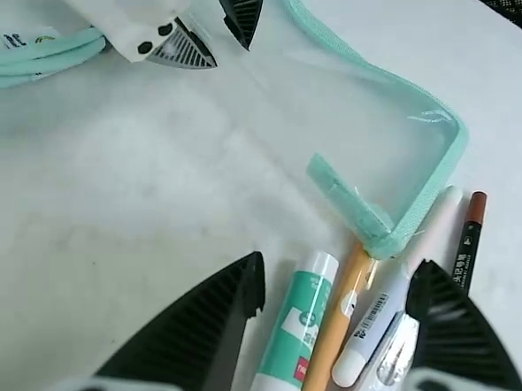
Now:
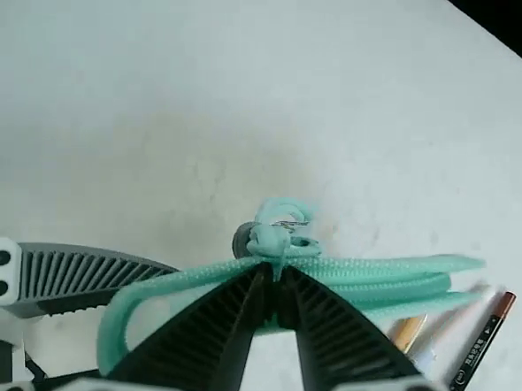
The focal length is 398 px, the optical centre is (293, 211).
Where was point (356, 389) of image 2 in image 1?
on the gripper
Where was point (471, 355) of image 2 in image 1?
[456, 277]
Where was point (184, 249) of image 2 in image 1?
out of view
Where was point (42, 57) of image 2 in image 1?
out of view
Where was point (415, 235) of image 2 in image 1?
[348, 134]
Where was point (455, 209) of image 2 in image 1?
[389, 103]
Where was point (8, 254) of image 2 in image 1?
moved
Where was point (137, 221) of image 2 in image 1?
out of view
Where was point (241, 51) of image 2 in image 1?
out of view
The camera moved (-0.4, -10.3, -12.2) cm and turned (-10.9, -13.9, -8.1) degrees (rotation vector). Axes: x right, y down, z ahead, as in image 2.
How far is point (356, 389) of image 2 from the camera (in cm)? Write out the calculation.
Same point in image 1: it moves with the camera, so can't triangulate
Estimated depth ≈ 7.9 cm
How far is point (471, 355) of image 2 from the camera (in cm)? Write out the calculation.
Same point in image 1: (456, 277)
Lens distortion: small
Corrected for the turn = (456, 277) rotated by (10.9, 13.9, 8.1) degrees = (571, 237)
Shift in y = 237 - 355 = -118 px
Pixels from centre = 237 - 211 = 26 px
Depth = (focal length · move down - pixels from centre · move ahead) / shift = (398 · (-10.3) - 26 · (-12.2)) / (-118) = (-4099.4 - (-317.2)) / (-118) = -3782.2 / (-118) = 32.1 cm
